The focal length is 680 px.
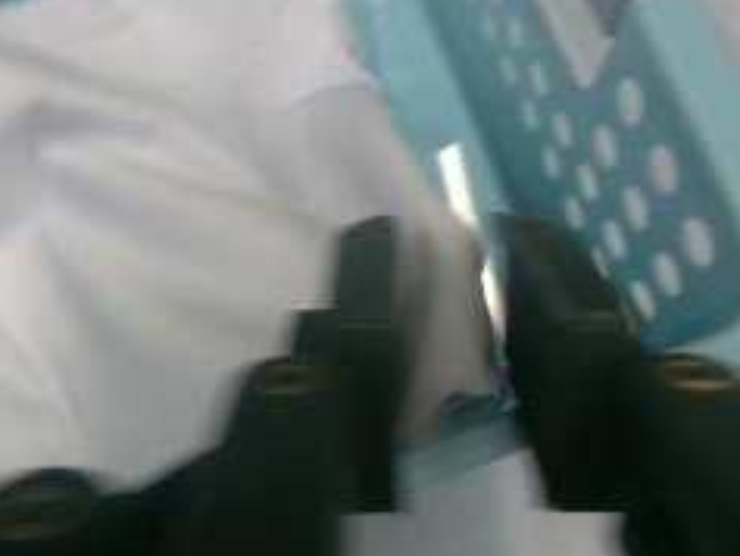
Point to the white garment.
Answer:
(54, 229)

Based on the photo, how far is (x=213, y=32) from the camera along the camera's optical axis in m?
0.21

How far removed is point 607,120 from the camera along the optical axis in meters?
0.14

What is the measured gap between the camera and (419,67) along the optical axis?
21.4 centimetres

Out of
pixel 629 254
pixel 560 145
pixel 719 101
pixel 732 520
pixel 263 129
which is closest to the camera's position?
pixel 732 520

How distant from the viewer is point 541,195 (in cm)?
18.4

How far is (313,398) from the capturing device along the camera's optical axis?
71 mm

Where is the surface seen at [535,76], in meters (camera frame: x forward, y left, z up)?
(0.167, -0.041, 0.050)

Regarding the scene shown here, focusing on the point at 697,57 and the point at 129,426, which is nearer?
the point at 697,57

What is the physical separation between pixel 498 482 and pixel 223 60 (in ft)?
0.48

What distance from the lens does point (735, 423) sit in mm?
64

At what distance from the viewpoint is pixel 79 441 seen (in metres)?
0.17

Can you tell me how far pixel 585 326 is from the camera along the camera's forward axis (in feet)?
0.26

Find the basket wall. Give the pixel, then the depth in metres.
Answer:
(613, 117), 0.135 metres

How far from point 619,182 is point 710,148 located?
0.106ft

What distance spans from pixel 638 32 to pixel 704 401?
77mm

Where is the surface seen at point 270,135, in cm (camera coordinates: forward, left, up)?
(19.7, 2.8, 4.1)

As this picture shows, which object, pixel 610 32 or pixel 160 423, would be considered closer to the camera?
pixel 610 32

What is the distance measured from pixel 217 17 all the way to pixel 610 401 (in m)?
0.18
